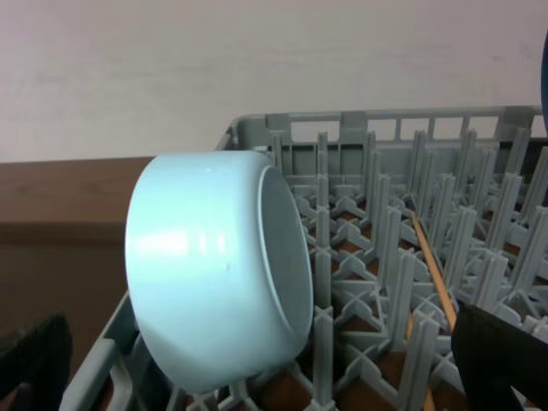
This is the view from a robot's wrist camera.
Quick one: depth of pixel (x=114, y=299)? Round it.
It's 34 cm away.
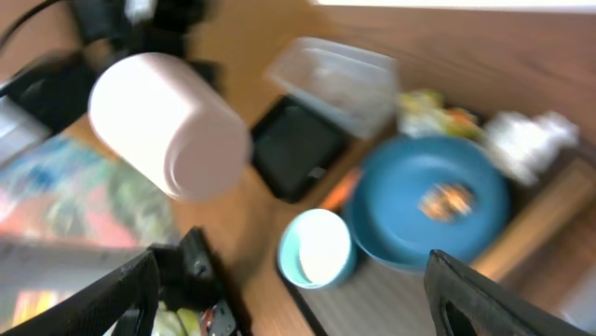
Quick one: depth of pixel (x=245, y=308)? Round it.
It's 53 cm away.
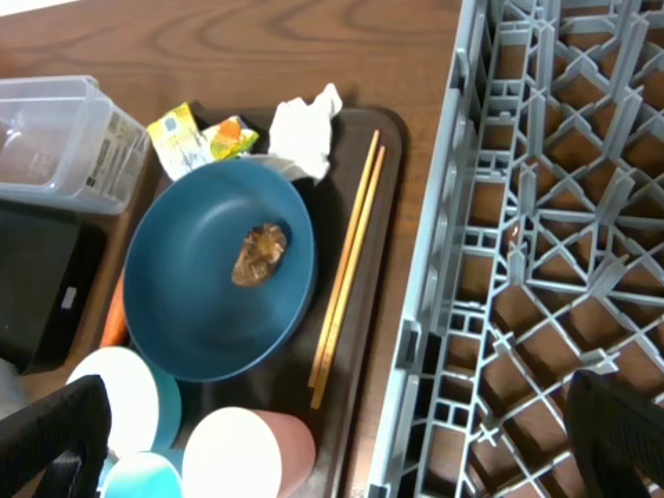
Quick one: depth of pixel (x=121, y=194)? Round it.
It's 51 cm away.
